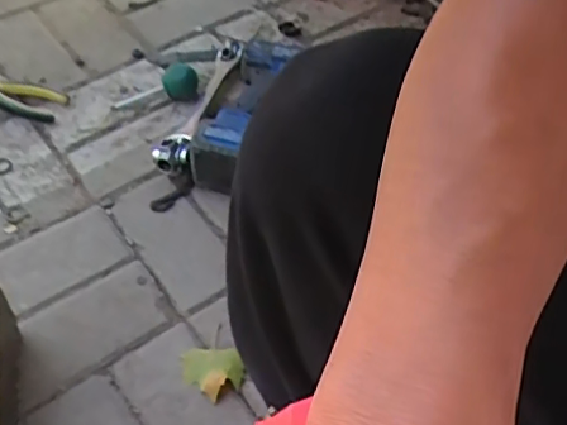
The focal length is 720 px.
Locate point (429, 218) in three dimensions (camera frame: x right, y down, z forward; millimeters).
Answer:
(47, 2, 231)

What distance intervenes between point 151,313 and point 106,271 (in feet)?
0.23

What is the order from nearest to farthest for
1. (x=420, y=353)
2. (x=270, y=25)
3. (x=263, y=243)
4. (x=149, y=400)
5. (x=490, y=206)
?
(x=420, y=353) < (x=490, y=206) < (x=263, y=243) < (x=149, y=400) < (x=270, y=25)

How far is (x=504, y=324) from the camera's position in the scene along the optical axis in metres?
0.21

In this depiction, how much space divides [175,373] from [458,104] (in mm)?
562

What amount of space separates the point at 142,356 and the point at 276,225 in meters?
0.45

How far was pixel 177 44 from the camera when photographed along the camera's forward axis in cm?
101.2

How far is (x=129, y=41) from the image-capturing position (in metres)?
1.02

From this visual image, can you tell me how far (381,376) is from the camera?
0.20m

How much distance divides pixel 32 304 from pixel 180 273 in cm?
16.2

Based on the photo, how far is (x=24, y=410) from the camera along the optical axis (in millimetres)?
705

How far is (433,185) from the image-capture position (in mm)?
237

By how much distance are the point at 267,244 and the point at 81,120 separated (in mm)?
628

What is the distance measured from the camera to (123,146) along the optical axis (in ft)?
2.98

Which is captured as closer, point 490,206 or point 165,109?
point 490,206

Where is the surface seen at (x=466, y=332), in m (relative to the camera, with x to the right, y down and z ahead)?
(0.052, 0.034, 0.203)

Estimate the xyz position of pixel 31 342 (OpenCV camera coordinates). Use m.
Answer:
(-0.263, 0.135, 0.749)

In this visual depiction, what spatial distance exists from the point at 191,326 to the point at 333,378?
585mm

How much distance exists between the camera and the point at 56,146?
2.996ft

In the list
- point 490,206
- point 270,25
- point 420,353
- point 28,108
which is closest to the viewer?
point 420,353

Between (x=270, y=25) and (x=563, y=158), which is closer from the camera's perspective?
(x=563, y=158)

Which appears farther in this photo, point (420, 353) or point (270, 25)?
point (270, 25)

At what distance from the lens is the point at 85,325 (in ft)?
2.53
